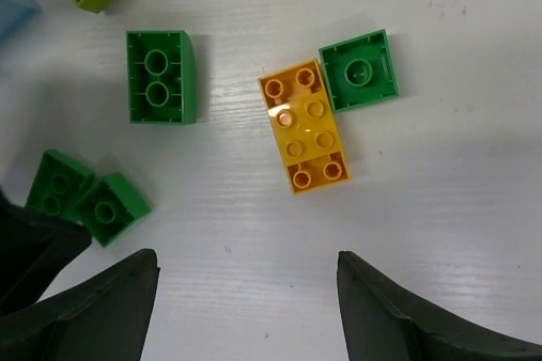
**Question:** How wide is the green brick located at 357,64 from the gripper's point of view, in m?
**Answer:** The green brick located at 357,64: about 0.032 m.

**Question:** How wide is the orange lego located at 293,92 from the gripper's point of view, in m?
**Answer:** The orange lego located at 293,92: about 0.031 m.

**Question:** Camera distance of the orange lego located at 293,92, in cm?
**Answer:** The camera is 21.3 cm from the orange lego located at 293,92.

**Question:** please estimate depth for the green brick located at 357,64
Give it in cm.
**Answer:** About 20.5 cm.

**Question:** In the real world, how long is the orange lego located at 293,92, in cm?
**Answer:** It's about 6.2 cm long.

